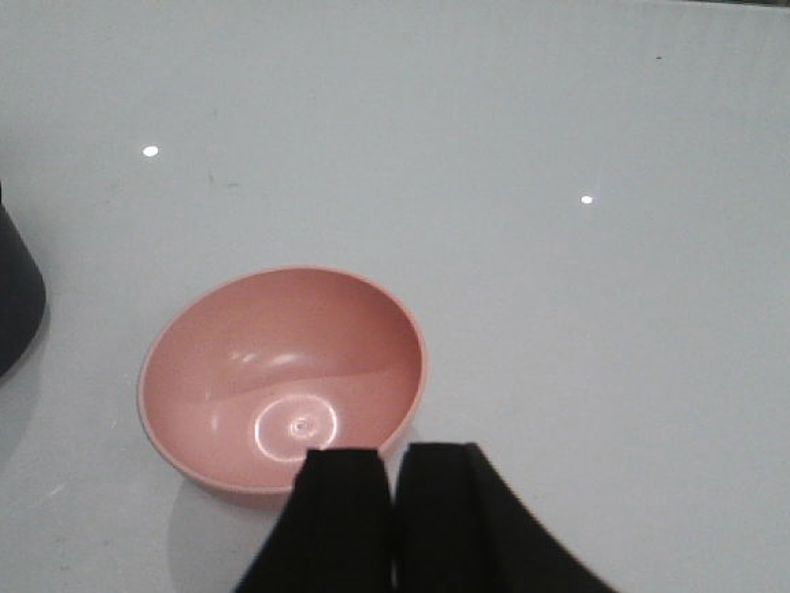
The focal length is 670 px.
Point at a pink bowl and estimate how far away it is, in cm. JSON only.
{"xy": [285, 363], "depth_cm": 37.2}
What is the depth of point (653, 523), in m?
0.322
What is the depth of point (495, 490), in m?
0.097
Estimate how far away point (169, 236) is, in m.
0.481
